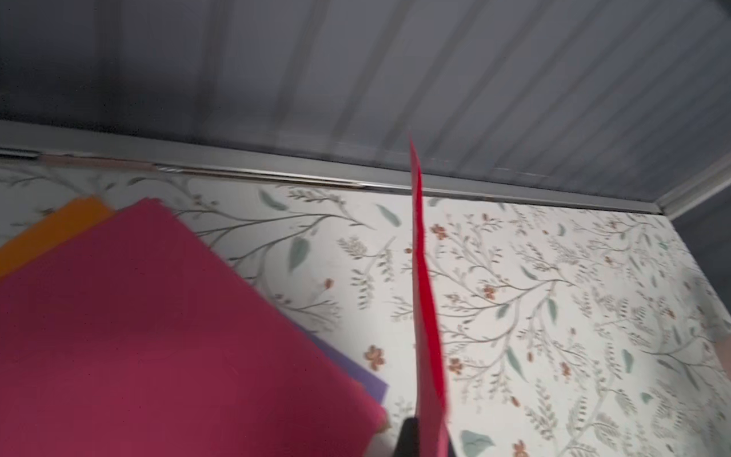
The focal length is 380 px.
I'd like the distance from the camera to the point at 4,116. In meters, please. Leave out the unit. 0.286
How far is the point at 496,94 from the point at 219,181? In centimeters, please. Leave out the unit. 27.0
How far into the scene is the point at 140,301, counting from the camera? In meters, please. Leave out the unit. 0.253
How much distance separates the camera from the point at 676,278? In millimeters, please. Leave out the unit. 579
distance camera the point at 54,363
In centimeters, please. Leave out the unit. 22.3
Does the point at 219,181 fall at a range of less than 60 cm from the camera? yes
